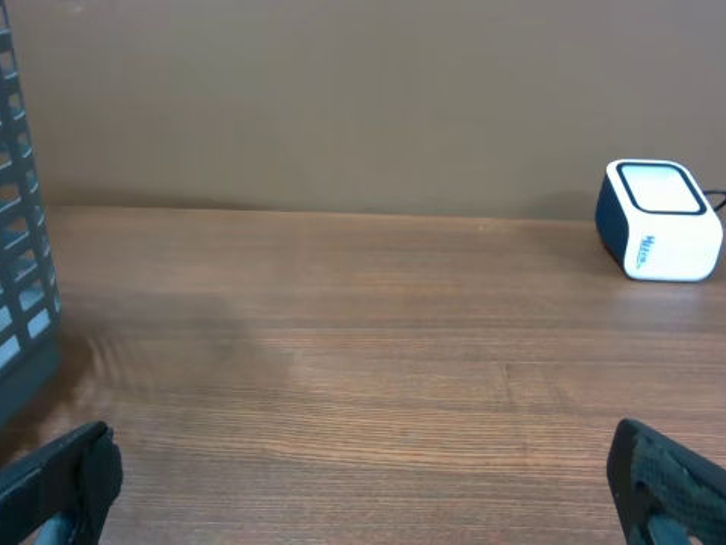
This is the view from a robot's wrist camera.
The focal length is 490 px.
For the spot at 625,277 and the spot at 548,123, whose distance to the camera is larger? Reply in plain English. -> The spot at 548,123 is more distant.
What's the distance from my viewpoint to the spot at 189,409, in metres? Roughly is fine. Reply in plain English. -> The depth is 0.33 m.
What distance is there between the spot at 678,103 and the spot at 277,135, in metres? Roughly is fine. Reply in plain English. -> Best guess: 0.46 m.
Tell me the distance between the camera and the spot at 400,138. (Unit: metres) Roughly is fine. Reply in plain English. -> 0.59 m from the camera.
